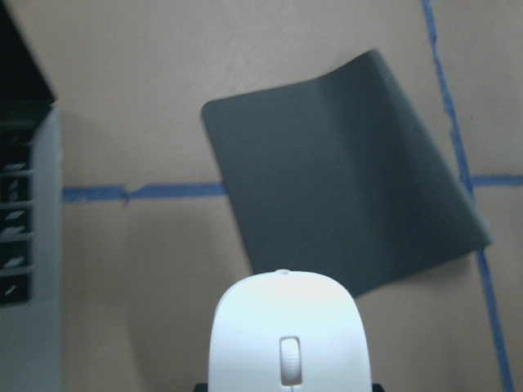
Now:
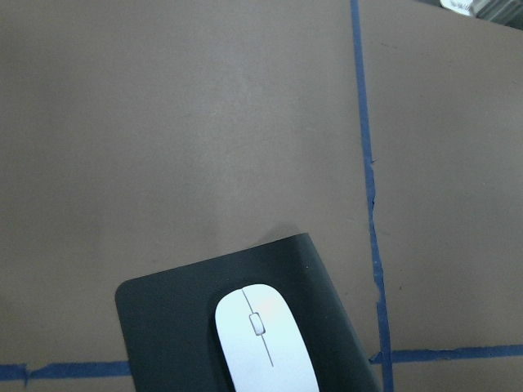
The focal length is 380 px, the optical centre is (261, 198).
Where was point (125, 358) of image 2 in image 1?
[217, 179]
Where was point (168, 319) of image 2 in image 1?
[252, 144]
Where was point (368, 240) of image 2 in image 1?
[434, 74]
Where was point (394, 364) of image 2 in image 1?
[475, 188]
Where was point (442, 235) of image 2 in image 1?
[506, 70]
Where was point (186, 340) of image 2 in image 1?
[273, 163]
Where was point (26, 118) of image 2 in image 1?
out of view
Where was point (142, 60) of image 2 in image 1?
out of view
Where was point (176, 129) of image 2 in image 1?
out of view
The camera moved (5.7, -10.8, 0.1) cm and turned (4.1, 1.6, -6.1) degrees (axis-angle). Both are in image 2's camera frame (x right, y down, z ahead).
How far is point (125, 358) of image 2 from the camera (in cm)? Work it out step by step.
In image 1: (217, 179)
Lens distortion: small
Without the rotation = (217, 179) rotated by (-4.1, -1.6, 6.1) degrees = (207, 201)
Disparity in y = 201 - 358 = -157 px
Pixels from centre = 201 - 198 = 3 px
Depth = (focal length × move down - pixels from centre × move ahead) / disparity = (380 × (-10.8) - 3 × 0.1) / (-157) = (-4104 - 0.3) / (-157) = -4104.3 / (-157) = 26.1 cm
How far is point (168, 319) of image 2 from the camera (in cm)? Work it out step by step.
In image 1: (252, 144)
Lens distortion: small
Without the rotation = (252, 144) rotated by (-4.1, -1.6, 6.1) degrees = (246, 170)
Disparity in y = 170 - 319 = -149 px
Pixels from centre = 170 - 198 = -28 px
Depth = (focal length × move down - pixels from centre × move ahead) / disparity = (380 × (-10.8) - (-28) × 0.1) / (-149) = (-4104 - (-2.8)) / (-149) = -4101.2 / (-149) = 27.5 cm
